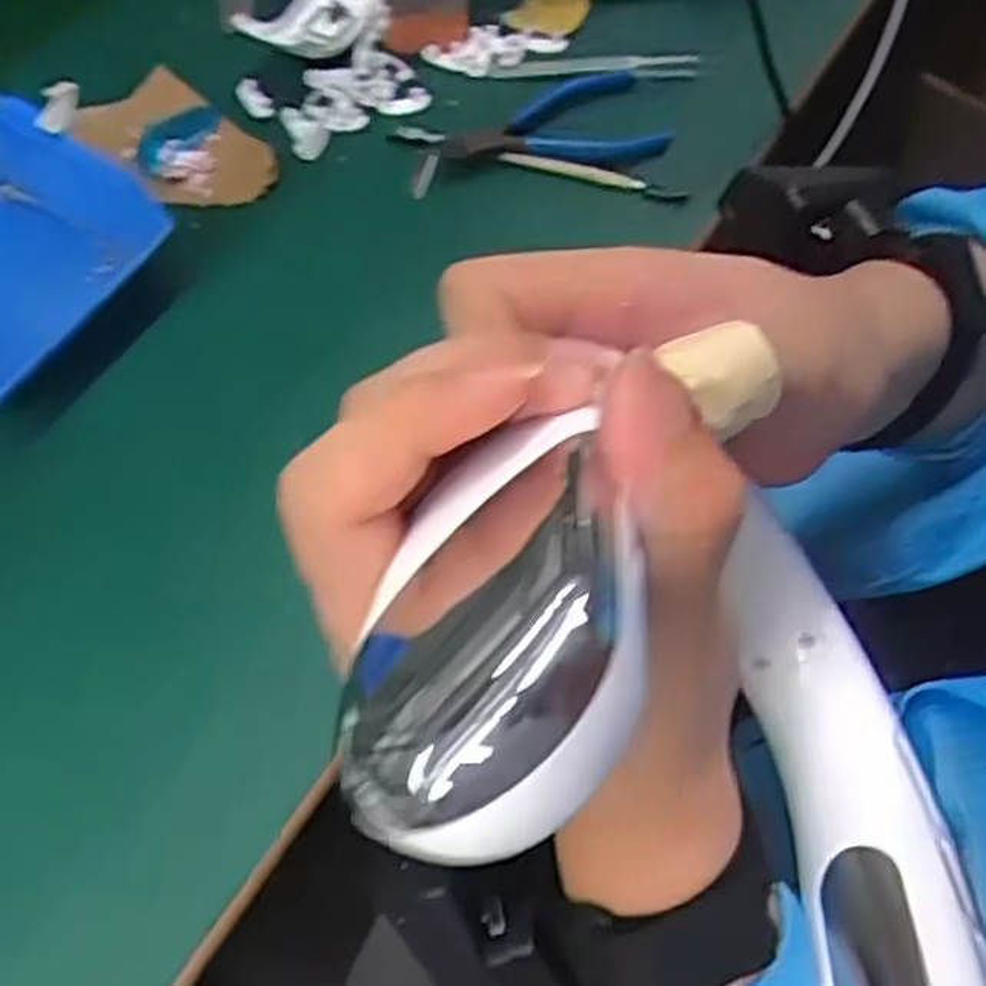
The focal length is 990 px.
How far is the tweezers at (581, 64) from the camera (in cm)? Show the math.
Opposite edges: (488, 71), (699, 66)
True size across the line of sight ≈ 10.8 cm
Size in pixels = √((699 - 488)² + (71 - 66)²) = 211 px
Distance = focal length × true size / size in pixels = 990 × 10.8 / 211 = 50.7 cm
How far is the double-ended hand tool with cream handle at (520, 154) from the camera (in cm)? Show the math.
Opposite edges: (390, 139), (669, 145)
True size across the line of sight ≈ 13.6 cm
Size in pixels = √((669 - 390)² + (145 - 139)²) = 279 px
Distance = focal length × true size / size in pixels = 990 × 13.6 / 279 = 48.3 cm
